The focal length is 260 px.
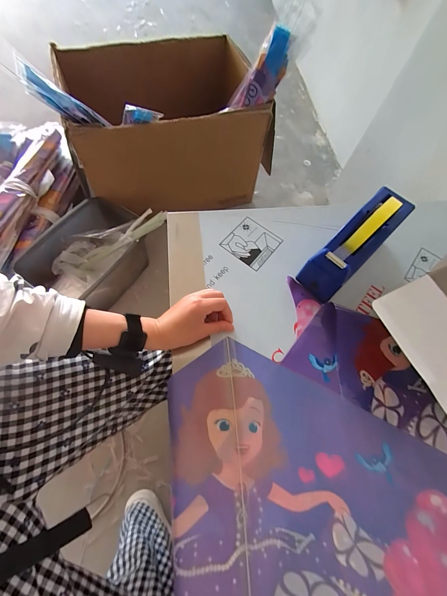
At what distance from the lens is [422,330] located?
0.364 metres

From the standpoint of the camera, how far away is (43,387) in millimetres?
347

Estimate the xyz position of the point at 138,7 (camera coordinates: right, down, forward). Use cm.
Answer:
(-60.3, -205.5, 188.4)

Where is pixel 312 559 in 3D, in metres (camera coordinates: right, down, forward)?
(0.110, 0.324, 0.320)

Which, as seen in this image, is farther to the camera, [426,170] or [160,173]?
[426,170]

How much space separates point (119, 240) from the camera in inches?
32.76

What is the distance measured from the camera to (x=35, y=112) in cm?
142.6

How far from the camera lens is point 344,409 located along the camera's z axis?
0.396 meters

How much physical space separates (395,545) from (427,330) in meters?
0.280

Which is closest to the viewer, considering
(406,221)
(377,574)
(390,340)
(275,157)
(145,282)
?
(377,574)

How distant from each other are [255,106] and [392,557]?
1.003 meters

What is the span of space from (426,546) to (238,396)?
29.7cm

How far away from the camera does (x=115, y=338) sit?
354 mm

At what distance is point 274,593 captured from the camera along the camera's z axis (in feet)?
0.999

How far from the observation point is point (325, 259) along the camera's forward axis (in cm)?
40.2

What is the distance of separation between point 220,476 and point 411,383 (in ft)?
1.089

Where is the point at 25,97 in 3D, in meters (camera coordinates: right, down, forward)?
(-1.063, -1.078, 1.412)

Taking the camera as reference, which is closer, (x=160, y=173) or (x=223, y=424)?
(x=223, y=424)

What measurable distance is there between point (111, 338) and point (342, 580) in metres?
0.415

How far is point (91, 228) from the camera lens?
87.8 cm

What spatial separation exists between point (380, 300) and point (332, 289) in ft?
0.231

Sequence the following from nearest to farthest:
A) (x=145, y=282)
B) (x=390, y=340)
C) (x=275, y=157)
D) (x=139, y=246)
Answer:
(x=390, y=340) → (x=139, y=246) → (x=145, y=282) → (x=275, y=157)

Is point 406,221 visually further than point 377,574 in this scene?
Yes
